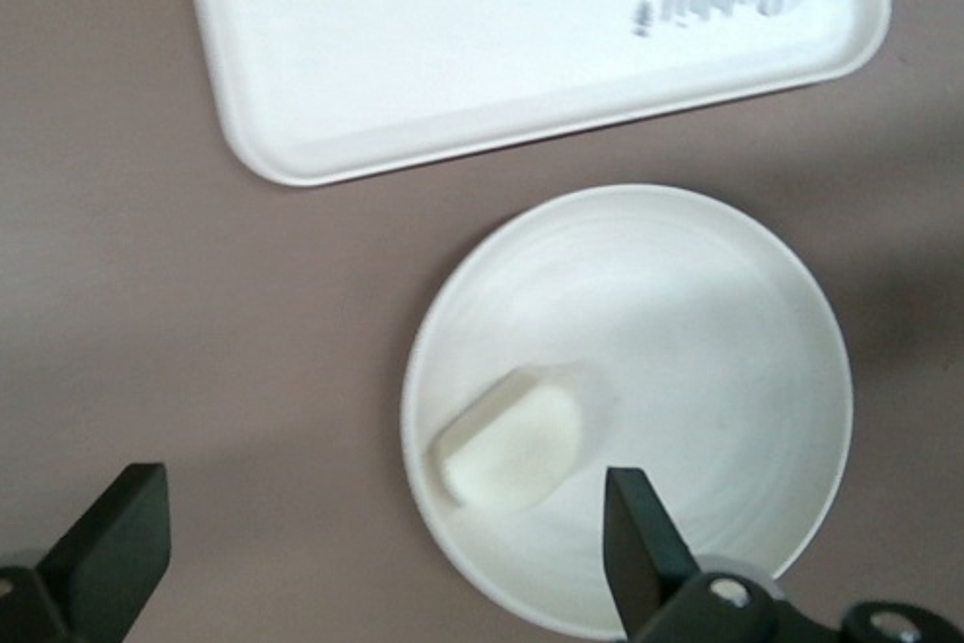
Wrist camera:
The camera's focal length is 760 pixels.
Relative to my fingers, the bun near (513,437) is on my right.
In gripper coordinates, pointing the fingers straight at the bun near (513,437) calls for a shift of 4.3 centimetres right and 3.8 centimetres down.
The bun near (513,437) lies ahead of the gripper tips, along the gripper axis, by 14.4 centimetres.
